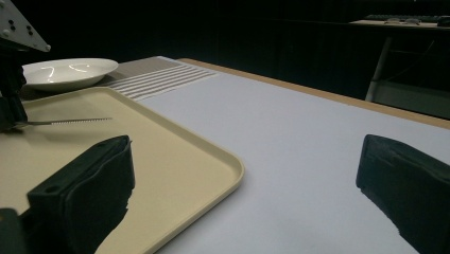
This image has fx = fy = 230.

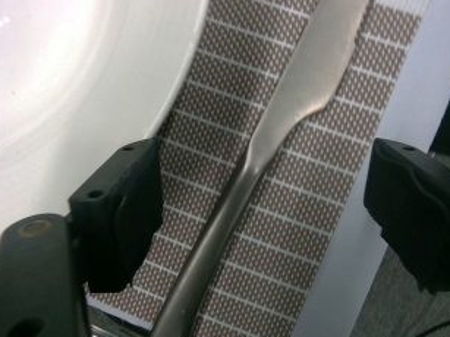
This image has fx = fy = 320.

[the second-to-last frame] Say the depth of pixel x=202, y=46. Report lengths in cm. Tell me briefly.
It's roughly 142.4 centimetres from the lens.

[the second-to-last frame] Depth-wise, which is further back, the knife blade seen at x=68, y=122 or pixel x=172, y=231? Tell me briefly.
The knife blade seen at x=68, y=122 is the more distant one.

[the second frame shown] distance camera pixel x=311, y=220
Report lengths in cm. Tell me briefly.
Approximately 13.2 centimetres.

